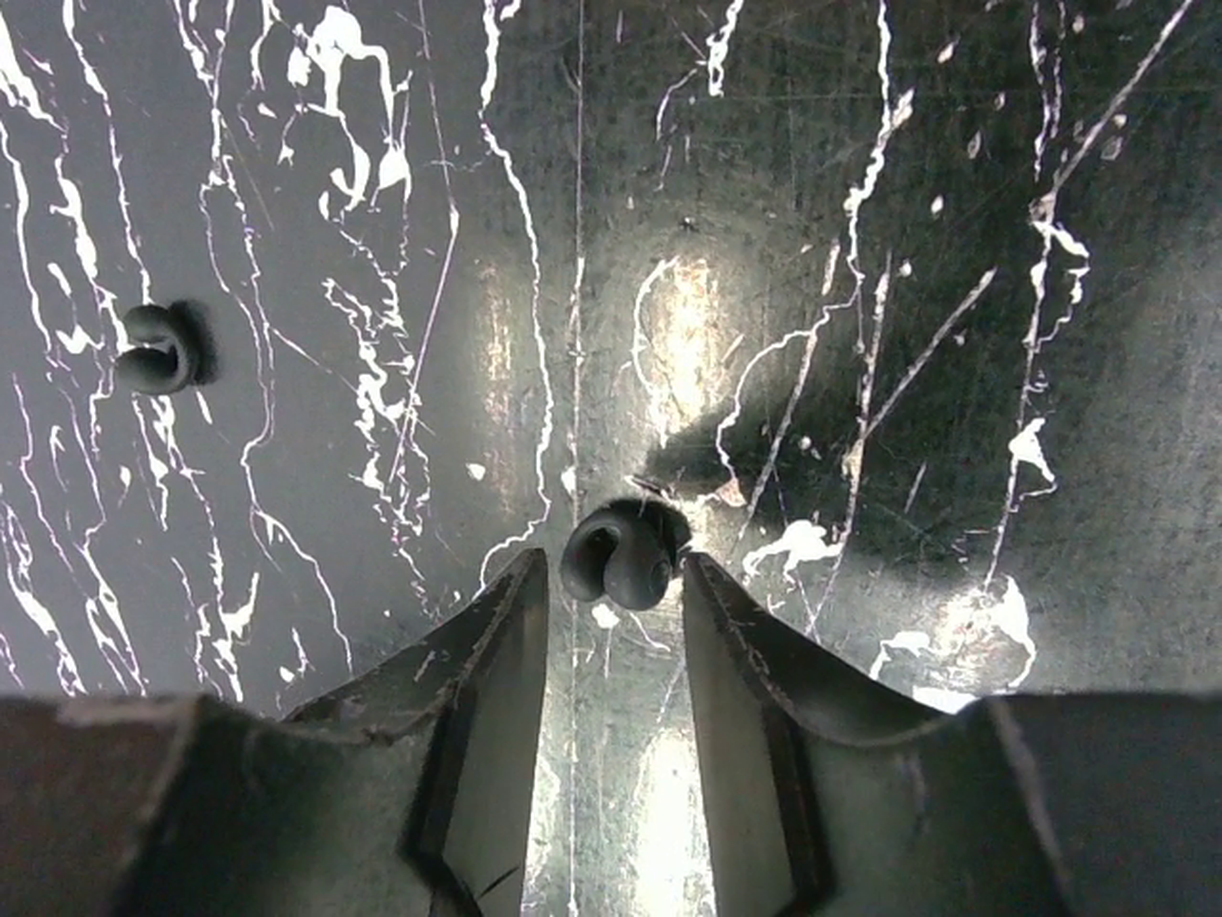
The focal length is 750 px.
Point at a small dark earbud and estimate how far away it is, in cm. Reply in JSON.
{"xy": [159, 367], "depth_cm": 22.0}
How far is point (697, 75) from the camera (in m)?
0.14
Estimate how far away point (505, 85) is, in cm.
15.4
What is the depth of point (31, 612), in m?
0.33
